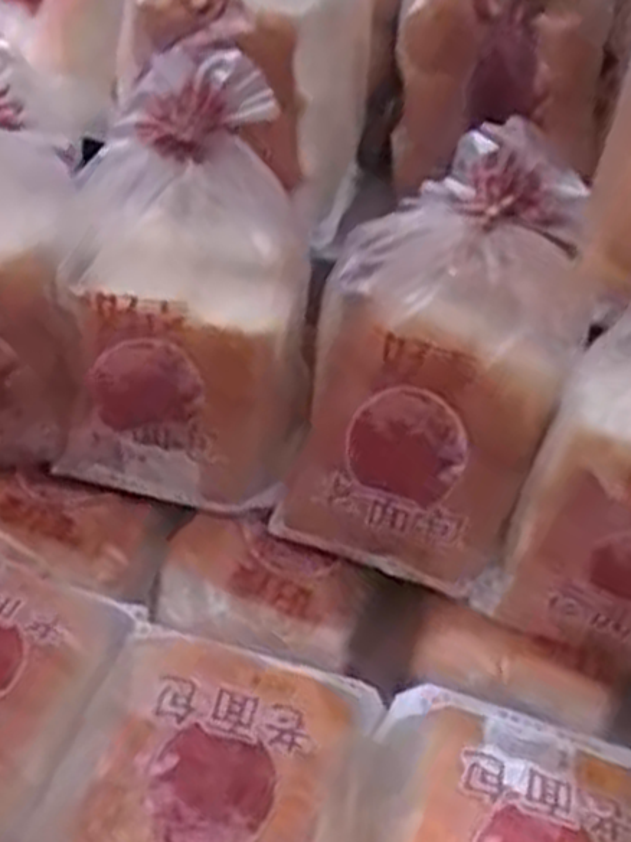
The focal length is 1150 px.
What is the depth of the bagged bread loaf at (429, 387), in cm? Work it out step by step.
Edge pixels: (531, 126), (347, 559)
True size: about 27.2 cm
Apparent size = sqrt((531 - 347)^2 + (559 - 126)^2) = 470 px
Depth = focal length * true size / apparent size = 1150 * 27.2 / 470 = 66.6 cm
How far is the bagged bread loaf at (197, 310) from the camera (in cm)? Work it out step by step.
Edge pixels: (221, 48), (185, 504)
True size: about 27.0 cm
Apparent size = sqrt((221 - 185)^2 + (504 - 48)^2) = 457 px
Depth = focal length * true size / apparent size = 1150 * 27.0 / 457 = 67.9 cm
